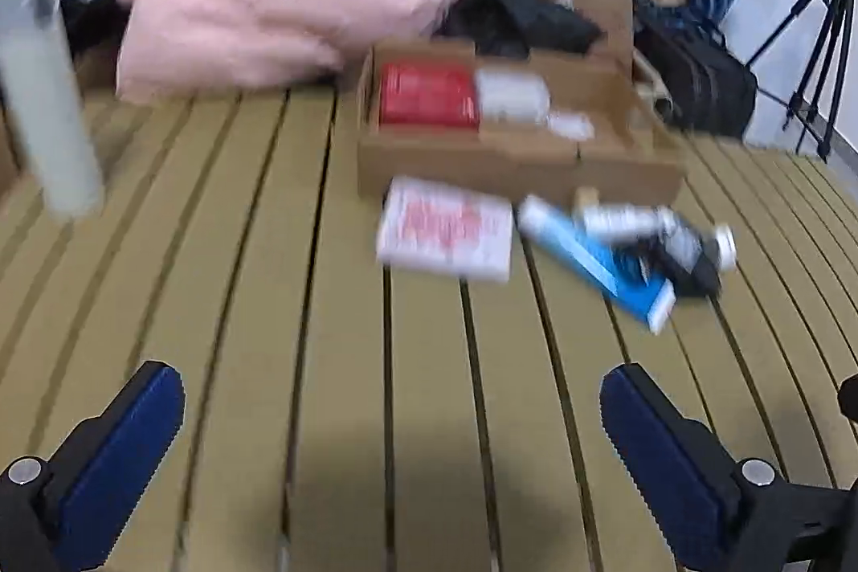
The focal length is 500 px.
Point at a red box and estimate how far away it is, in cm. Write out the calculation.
Pixel: (418, 94)
Edge pixels: (381, 92), (476, 96)
Size in the image = sqrt((476 - 381)^2 + (96 - 92)^2) = 95 px
Physical size: about 9.9 cm
Depth = focal length * physical size / size in the image = 500 * 9.9 / 95 = 52.1 cm
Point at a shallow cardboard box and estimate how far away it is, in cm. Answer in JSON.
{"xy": [632, 159], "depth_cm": 38.8}
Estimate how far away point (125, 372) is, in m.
0.285
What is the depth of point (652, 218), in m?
0.403
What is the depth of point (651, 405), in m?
0.083
